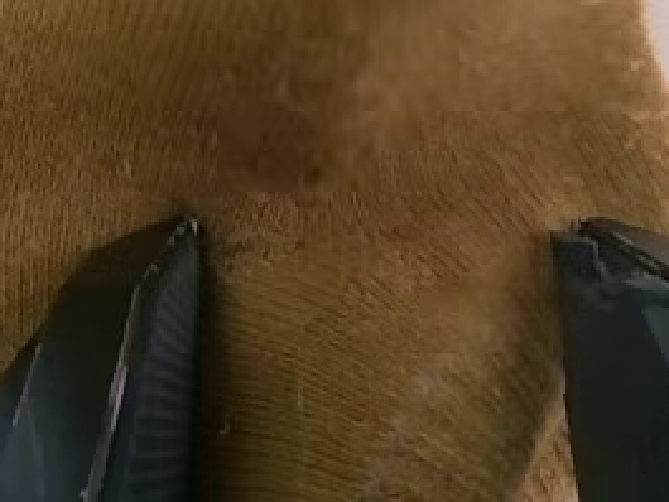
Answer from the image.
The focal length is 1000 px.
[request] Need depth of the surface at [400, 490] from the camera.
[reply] 91 millimetres.
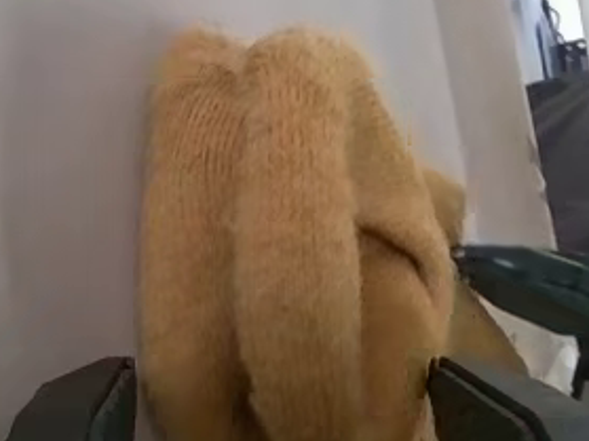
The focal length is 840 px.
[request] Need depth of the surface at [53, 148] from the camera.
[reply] 99 millimetres.
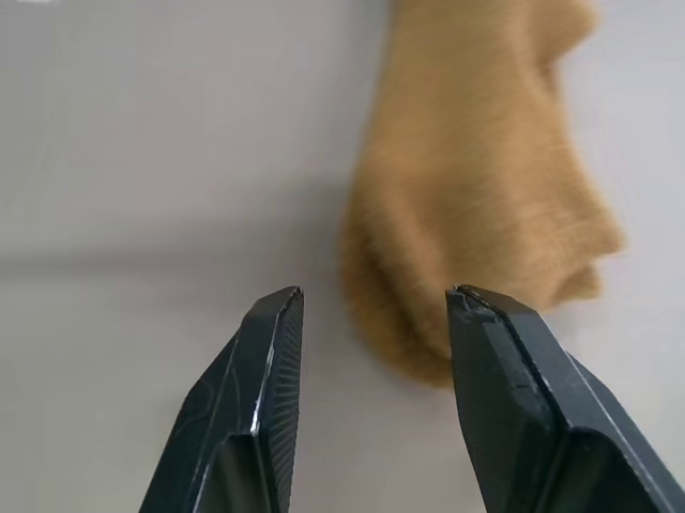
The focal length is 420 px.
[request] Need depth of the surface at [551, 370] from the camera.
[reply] 62 millimetres.
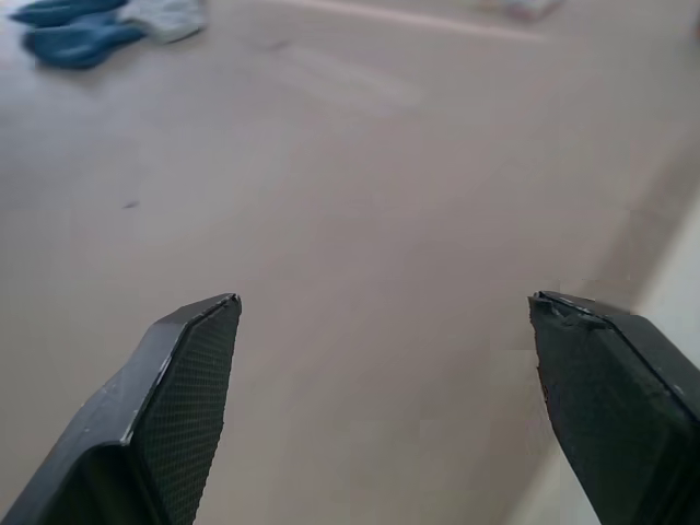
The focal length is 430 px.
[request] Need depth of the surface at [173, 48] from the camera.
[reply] 451 millimetres.
